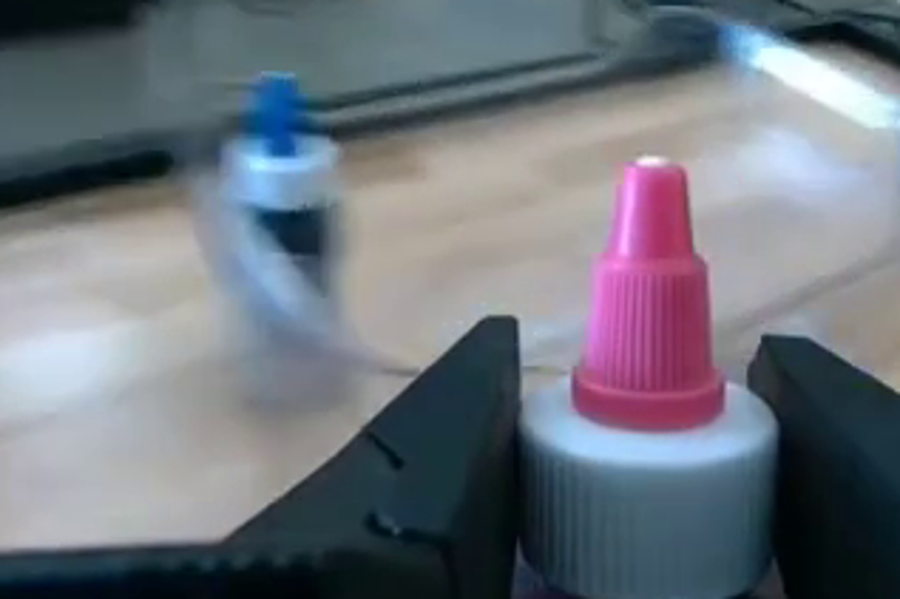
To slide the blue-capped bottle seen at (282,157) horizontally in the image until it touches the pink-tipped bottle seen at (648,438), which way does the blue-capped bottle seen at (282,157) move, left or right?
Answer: right
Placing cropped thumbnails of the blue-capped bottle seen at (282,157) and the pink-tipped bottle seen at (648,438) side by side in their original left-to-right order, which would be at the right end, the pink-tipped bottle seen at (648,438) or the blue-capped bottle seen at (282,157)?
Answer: the pink-tipped bottle
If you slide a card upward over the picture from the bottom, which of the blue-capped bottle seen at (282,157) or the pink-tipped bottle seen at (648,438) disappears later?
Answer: the blue-capped bottle
